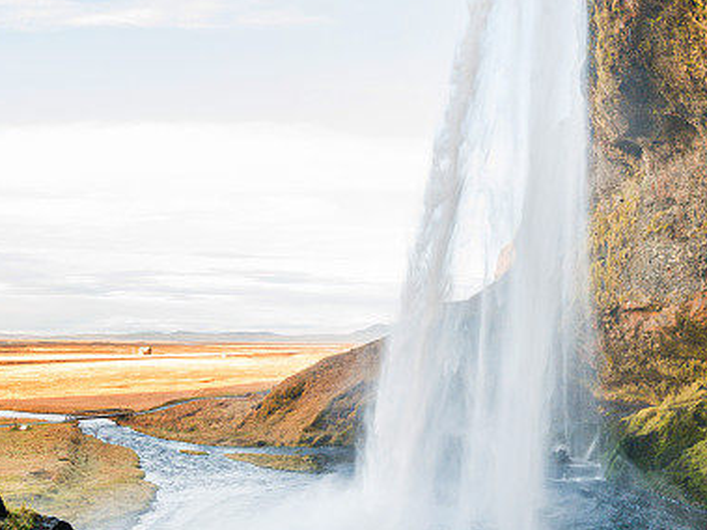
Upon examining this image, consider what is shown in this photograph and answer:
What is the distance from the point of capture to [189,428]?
1297 inches

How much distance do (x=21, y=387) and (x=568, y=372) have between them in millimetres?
42744

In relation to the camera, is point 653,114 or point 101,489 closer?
point 653,114

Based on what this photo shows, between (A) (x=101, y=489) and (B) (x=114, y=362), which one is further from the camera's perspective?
(B) (x=114, y=362)

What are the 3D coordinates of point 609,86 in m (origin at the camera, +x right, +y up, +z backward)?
(7.79, 5.44, -16.70)

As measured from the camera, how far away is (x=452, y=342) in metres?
24.5

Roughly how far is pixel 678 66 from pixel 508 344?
12232 mm

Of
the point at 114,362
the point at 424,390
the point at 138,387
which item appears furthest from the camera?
the point at 114,362

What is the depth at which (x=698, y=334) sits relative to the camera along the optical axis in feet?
51.3

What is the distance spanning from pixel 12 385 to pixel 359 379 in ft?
111

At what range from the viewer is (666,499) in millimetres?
16097

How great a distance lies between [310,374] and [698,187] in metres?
22.0

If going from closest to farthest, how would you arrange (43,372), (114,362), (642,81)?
(642,81) < (43,372) < (114,362)

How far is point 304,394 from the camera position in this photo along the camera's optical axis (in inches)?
1234

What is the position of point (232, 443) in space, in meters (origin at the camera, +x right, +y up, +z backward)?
(-5.00, -8.08, -29.87)

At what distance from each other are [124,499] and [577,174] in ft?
61.5

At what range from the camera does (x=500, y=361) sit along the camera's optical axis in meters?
22.5

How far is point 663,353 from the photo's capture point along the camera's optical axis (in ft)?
59.1

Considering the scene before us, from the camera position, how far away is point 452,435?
73.1ft

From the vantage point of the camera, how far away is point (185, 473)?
928 inches

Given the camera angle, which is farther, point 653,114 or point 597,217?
point 597,217

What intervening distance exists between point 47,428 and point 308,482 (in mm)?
15086

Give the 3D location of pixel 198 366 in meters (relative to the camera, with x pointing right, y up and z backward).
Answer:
(-16.34, -11.49, -75.58)
